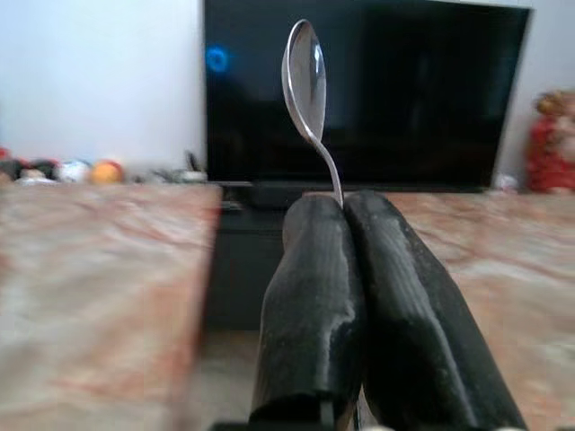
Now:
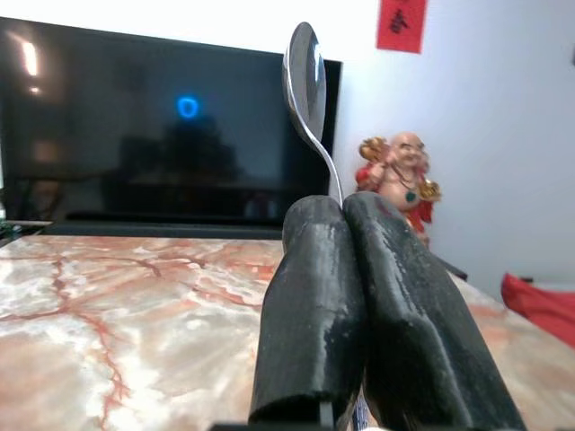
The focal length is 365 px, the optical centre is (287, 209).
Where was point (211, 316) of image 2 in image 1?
[124, 251]
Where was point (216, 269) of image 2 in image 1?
[155, 210]
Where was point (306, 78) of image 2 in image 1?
moved
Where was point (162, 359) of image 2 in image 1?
[45, 289]
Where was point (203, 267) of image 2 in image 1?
[144, 208]
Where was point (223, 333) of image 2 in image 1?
[127, 266]
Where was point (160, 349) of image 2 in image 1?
[50, 280]
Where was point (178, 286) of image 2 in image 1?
[105, 225]
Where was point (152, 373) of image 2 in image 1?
[26, 301]
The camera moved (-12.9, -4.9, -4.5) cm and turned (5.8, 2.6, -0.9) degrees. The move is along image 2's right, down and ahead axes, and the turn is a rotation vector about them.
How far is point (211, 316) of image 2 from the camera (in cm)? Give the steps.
Same point in image 1: (124, 251)
Lens distortion: small
With the camera's turn undone = (124, 251) rotated by (-5.8, -2.6, 0.9) degrees = (100, 288)
Disparity in x = 100 − 211 = -111 px
Pixels from centre = 100 − 287 = -187 px
Depth = (focal length × move right − pixels from centre × move ahead) / disparity = (365 × (-12.9) − (-187) × (-4.5)) / (-111) = (-4708.5 − 841.5) / (-111) = -5550 / (-111) = 50.0 cm
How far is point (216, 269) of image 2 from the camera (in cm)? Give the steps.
Same point in image 1: (155, 210)
Lens distortion: small
With the camera's turn undone = (155, 210) rotated by (-5.8, -2.6, 0.9) degrees = (135, 245)
Disparity in x = 135 − 216 = -81 px
Pixels from centre = 135 − 287 = -152 px
Depth = (focal length × move right − pixels from centre × move ahead) / disparity = (365 × (-12.9) − (-152) × (-4.5)) / (-81) = (-4708.5 − 684) / (-81) = -5392.5 / (-81) = 66.6 cm
